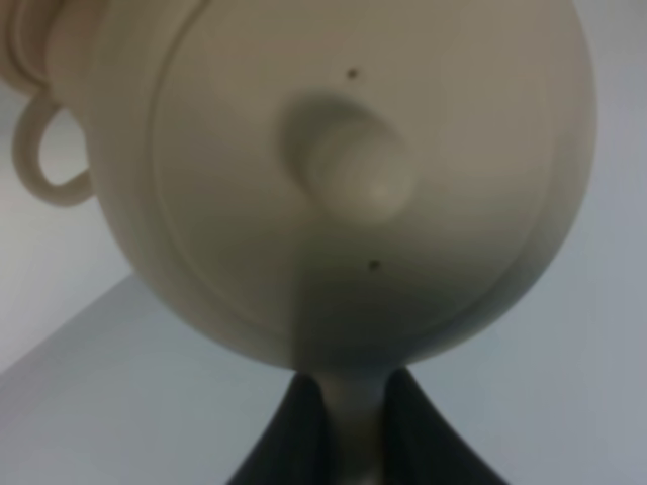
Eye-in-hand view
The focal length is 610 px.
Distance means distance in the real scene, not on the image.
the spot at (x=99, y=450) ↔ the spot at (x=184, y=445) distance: 57 mm
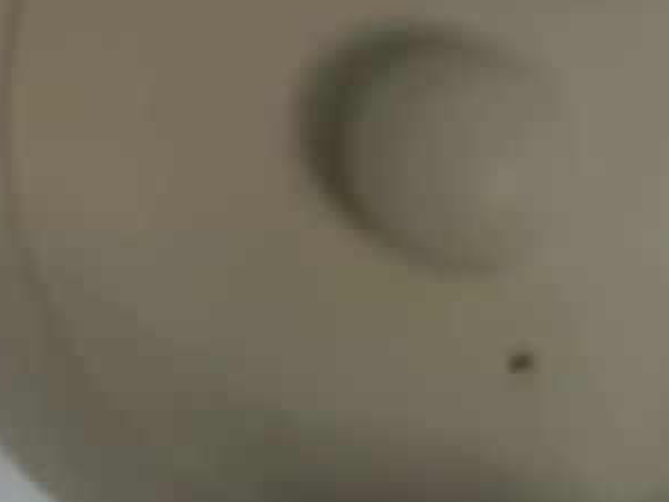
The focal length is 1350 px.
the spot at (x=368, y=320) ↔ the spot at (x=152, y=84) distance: 31 mm
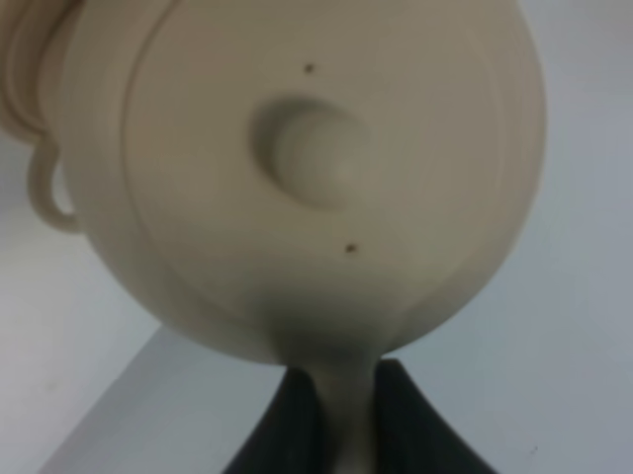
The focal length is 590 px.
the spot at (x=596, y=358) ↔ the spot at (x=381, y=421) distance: 282 mm
